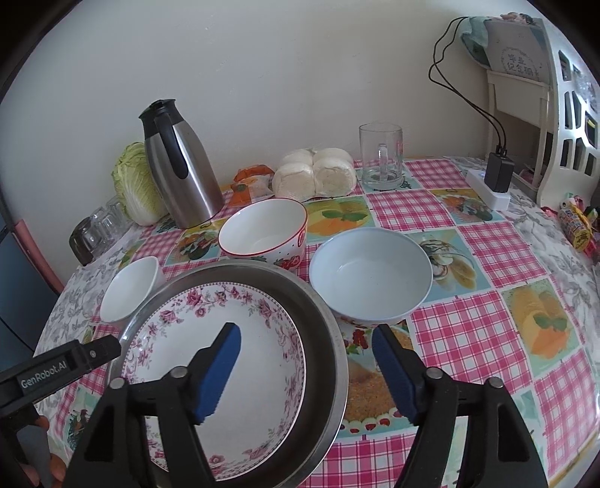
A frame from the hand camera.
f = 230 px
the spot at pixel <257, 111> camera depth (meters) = 0.463
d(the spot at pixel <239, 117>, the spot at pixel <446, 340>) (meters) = 0.602
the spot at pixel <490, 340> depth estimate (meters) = 0.170
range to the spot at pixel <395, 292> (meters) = 0.210
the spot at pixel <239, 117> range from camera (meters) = 0.470
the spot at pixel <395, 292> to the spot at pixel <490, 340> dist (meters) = 0.121
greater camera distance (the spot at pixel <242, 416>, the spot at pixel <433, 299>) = spot at pixel <433, 299>
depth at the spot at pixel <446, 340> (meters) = 0.187
